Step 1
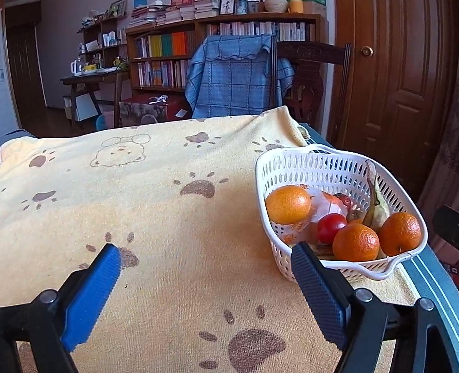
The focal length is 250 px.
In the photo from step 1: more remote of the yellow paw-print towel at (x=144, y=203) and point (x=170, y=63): point (x=170, y=63)
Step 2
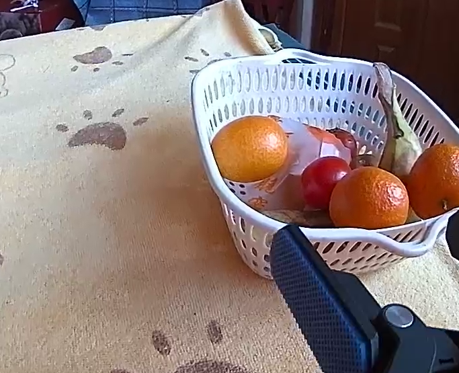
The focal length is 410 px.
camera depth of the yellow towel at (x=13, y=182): 0.26 m
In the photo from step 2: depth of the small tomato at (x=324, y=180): 0.21 m
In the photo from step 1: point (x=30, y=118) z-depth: 3.21 m
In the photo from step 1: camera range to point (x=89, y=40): 2.19 m
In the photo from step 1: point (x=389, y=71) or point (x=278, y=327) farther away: point (x=389, y=71)
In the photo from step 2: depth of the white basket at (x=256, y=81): 0.29 m
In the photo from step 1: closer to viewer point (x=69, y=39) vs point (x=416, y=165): point (x=416, y=165)
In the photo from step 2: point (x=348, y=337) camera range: 0.08 m
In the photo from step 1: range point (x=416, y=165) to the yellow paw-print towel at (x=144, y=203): 1.60 m
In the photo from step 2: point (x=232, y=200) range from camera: 0.17 m
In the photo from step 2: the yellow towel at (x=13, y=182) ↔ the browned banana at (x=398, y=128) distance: 0.25 m
